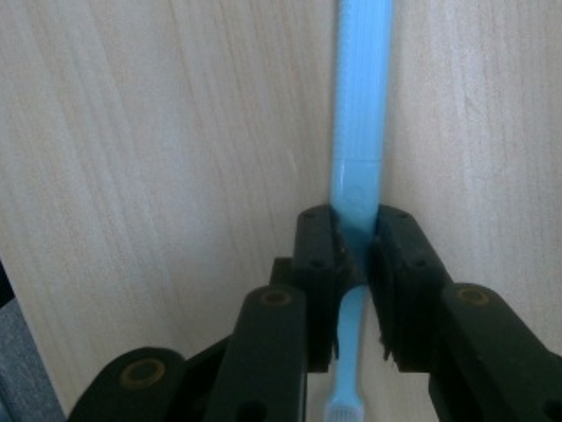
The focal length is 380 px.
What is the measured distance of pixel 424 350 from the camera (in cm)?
7.1

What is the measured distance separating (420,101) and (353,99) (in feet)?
0.074

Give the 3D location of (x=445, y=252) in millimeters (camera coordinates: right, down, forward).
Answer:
(49, 12, 109)

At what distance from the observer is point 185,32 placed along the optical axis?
0.102m

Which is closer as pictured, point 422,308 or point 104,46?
point 422,308

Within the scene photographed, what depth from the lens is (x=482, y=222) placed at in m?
0.105

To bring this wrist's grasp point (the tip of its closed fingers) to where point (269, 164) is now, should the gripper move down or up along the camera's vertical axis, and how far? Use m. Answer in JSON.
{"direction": "up", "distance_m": 0.020}

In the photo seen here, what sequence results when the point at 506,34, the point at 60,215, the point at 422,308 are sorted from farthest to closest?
the point at 60,215 → the point at 506,34 → the point at 422,308

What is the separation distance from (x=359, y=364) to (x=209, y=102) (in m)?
0.087

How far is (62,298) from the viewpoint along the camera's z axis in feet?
0.429

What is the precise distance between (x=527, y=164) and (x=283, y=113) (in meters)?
0.068

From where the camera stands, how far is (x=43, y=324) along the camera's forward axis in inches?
5.29

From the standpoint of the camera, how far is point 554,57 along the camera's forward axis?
0.296 ft

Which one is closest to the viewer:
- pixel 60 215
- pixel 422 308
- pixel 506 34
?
pixel 422 308

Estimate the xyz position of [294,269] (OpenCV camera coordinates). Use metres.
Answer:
(0.003, 0.011, 0.070)

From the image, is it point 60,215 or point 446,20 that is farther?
point 60,215

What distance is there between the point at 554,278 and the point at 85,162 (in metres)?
0.143

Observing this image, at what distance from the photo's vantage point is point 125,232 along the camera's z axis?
0.121 meters

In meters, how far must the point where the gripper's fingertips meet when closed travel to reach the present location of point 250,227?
0.029

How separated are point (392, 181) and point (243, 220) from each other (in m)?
0.045

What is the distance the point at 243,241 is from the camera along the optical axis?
0.382 ft

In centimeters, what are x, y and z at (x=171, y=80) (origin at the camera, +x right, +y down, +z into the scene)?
(-2.9, -3.5, 10.6)

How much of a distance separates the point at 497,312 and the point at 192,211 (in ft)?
0.279

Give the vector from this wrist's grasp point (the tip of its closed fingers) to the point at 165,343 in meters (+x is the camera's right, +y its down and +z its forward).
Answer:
(-0.057, 0.038, 0.020)

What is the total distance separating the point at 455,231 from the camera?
0.350 feet

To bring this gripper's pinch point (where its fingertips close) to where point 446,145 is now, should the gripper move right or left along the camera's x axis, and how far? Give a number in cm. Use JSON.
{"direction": "right", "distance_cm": 2.6}

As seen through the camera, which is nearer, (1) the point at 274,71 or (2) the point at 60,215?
(1) the point at 274,71
